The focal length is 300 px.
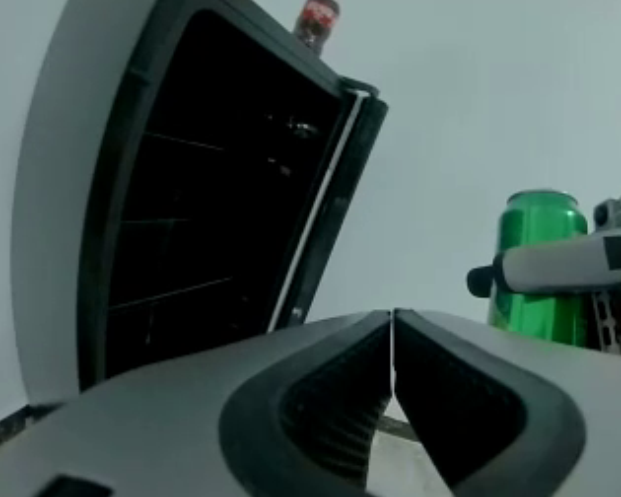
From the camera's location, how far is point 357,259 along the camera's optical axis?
2.820ft

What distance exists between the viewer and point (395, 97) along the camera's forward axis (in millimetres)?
709

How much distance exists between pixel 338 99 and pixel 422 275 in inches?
22.02

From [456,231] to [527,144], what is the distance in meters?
0.32

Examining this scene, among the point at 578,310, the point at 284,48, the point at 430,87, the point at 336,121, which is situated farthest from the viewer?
the point at 430,87

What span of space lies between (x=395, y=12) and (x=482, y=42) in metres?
0.27

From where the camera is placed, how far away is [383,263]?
33.12 inches

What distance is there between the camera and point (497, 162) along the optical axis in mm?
671

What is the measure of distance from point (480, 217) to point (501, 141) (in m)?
0.23

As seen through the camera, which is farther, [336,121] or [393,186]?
[393,186]

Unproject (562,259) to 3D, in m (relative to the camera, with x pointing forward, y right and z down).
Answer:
(0.124, 0.129, 0.014)

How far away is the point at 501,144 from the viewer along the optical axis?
0.66m

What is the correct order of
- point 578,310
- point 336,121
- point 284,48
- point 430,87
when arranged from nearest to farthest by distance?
1. point 578,310
2. point 284,48
3. point 336,121
4. point 430,87

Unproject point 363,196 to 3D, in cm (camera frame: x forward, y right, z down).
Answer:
(80.6, 14.3, -14.0)

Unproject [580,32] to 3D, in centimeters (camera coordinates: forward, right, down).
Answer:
(47.9, 78.3, -60.4)

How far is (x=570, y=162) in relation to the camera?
604 mm

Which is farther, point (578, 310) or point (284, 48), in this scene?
point (284, 48)

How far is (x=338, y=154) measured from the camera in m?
0.51

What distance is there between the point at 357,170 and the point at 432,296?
0.49 meters

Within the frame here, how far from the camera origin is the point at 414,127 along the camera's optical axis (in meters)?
0.72

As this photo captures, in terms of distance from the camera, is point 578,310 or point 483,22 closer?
point 578,310

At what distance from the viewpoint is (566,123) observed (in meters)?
0.58

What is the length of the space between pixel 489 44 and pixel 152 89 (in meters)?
0.84
